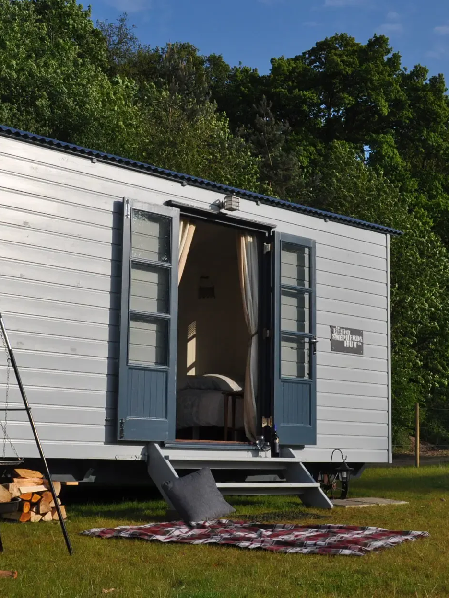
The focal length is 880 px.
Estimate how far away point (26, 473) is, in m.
6.77
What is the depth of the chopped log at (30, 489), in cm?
663.3
